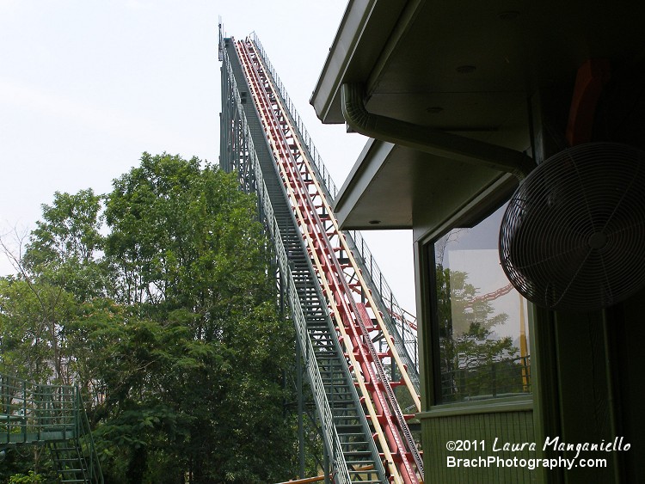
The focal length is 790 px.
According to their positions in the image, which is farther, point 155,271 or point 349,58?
point 155,271

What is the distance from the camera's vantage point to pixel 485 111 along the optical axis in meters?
4.45

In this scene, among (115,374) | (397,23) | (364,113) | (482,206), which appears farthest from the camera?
(115,374)

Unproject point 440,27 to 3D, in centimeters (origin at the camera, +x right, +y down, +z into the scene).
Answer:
(51, -92, 338)

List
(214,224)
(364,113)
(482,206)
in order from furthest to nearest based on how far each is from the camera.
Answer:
(214,224), (482,206), (364,113)

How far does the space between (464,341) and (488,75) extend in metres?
2.17

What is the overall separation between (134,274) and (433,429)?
20.5 m

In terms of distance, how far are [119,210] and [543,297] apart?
80.1 ft

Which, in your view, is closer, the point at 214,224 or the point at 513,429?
the point at 513,429

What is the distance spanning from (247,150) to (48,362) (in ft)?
44.0

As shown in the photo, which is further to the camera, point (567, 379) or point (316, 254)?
point (316, 254)

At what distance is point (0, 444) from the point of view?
11.5 metres

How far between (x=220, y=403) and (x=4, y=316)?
6.56 m

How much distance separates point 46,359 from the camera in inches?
819

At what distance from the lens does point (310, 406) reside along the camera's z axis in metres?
21.8

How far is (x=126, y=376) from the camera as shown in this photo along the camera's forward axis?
19500 mm

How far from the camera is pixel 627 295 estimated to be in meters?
3.37

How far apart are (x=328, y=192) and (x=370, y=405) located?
414 inches

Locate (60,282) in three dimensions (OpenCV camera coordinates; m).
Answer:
(-7.73, 1.19, 23.23)

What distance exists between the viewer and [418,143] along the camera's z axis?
4.23 meters

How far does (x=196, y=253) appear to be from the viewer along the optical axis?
2380cm

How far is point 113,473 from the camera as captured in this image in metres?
18.2

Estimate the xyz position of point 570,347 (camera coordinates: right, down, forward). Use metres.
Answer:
(1.24, 0.53, 3.95)
